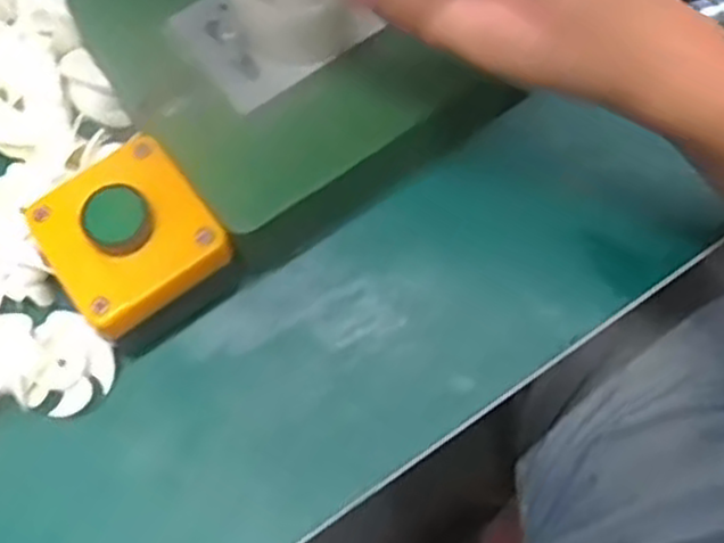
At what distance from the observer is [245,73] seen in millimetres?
368

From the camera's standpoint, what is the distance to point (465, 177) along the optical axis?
426mm

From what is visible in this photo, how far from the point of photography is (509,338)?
1.356ft

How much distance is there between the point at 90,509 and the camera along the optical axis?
0.382 meters

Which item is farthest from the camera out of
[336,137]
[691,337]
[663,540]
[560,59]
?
[691,337]

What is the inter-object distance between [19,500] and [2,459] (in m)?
0.020

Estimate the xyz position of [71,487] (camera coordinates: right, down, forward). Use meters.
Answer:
(-0.130, 0.096, 0.382)

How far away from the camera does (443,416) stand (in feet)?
1.322

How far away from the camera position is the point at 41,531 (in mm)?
377

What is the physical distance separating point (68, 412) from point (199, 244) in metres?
0.099

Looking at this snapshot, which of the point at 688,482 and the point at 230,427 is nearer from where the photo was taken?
the point at 230,427

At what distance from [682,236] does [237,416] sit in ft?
0.762

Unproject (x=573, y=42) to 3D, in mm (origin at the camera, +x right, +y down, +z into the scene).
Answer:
(72, -79, 294)

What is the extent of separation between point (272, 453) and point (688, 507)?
10.49 inches

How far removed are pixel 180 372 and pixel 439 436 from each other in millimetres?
122

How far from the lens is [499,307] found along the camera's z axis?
0.418 meters

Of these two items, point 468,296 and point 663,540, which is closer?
point 468,296

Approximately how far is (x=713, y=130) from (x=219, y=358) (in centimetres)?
23.0

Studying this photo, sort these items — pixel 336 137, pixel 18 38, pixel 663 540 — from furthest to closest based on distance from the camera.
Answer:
pixel 663 540, pixel 18 38, pixel 336 137

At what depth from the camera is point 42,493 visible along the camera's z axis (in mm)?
380

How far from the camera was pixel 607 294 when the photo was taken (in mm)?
423

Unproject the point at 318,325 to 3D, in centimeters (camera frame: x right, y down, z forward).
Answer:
(-2.1, 2.5, 40.6)

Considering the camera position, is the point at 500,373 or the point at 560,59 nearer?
the point at 560,59
